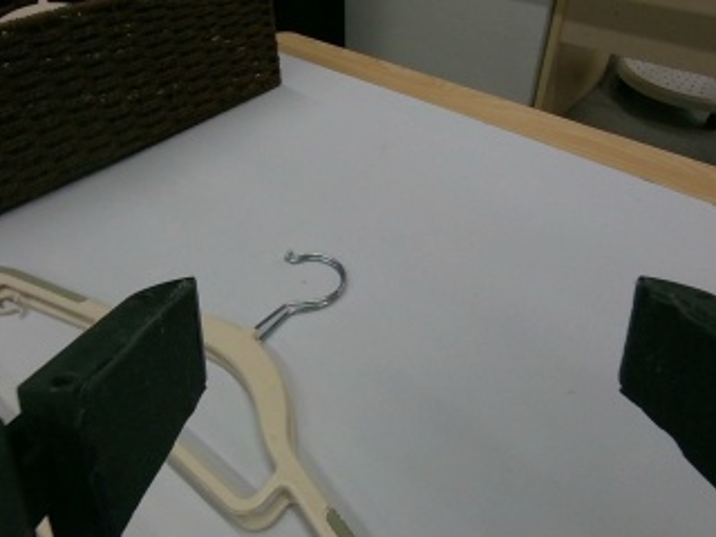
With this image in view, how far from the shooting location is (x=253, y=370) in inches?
10.43

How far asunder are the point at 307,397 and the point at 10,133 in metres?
0.30

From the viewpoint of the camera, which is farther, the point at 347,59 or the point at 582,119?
the point at 582,119

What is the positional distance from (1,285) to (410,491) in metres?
0.29

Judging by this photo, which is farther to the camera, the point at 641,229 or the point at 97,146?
the point at 97,146

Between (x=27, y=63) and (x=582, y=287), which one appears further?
(x=27, y=63)

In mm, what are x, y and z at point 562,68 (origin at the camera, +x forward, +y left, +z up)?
(1471, -629, 615)

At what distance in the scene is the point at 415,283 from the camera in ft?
1.04

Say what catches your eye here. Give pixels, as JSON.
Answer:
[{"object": "table hanger", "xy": [256, 370]}]

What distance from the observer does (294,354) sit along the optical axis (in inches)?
11.02

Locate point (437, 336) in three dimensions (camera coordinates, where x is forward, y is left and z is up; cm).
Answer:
(28.4, -4.7, -4.0)

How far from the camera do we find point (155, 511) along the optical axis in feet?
0.72

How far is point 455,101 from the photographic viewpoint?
533 millimetres

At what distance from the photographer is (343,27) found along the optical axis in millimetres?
1646

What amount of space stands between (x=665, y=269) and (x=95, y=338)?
0.34 m

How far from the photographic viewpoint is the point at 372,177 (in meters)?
0.40

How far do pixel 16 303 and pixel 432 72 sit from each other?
5.089 ft

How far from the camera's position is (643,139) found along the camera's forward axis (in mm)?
1539
